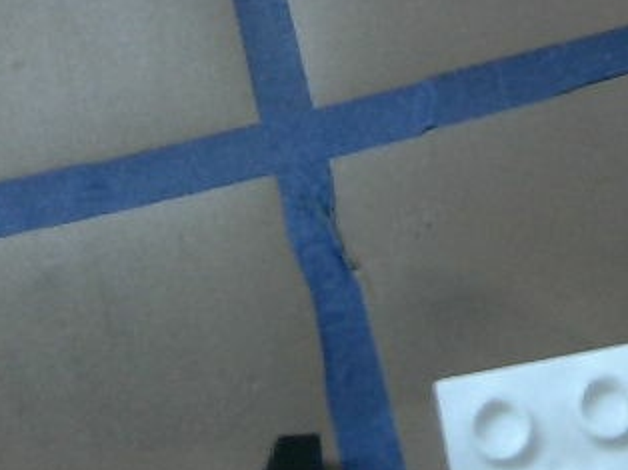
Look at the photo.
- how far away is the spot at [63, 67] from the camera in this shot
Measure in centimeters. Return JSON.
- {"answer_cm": 17.7}
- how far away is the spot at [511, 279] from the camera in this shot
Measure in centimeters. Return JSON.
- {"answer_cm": 16.1}
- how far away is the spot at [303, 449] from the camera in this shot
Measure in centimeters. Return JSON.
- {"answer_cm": 15.4}
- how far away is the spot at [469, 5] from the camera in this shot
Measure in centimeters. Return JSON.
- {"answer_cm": 17.1}
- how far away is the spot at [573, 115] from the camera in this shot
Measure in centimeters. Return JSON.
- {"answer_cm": 16.5}
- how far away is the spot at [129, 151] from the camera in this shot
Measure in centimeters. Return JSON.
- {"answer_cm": 17.3}
